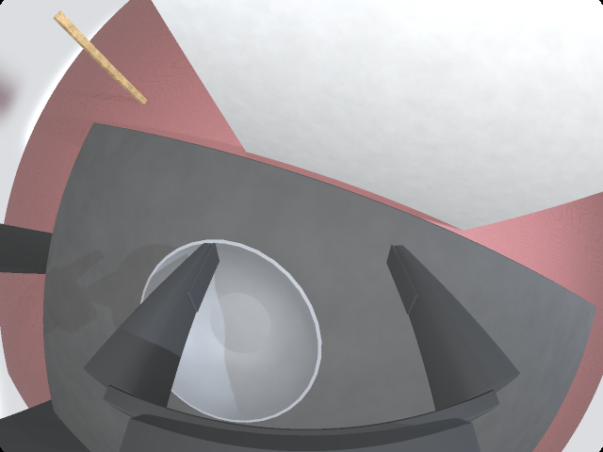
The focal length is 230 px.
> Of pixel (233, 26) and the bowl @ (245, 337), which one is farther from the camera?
Pixel (233, 26)
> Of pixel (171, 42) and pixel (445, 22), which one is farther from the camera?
Pixel (171, 42)
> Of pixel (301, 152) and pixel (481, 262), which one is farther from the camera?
Pixel (301, 152)
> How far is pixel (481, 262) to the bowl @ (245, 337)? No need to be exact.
Approx. 32 cm
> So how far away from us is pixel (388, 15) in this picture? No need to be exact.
Approx. 26 cm
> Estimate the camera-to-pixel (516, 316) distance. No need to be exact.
Approx. 23 cm
